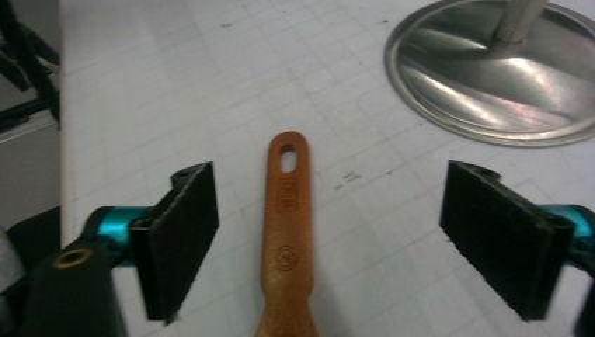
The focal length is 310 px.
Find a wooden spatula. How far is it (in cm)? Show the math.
Location: (288, 232)
Opposite edges: (263, 233), (312, 233)
Span in the image = 312 - 263 = 49 px
Real span ≈ 2.4 cm
Depth = focal length × real span / span in the image = 310 × 2.4 / 49 = 15.2 cm
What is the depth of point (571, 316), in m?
0.125
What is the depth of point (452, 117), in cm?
18.2
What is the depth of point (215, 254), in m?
0.159
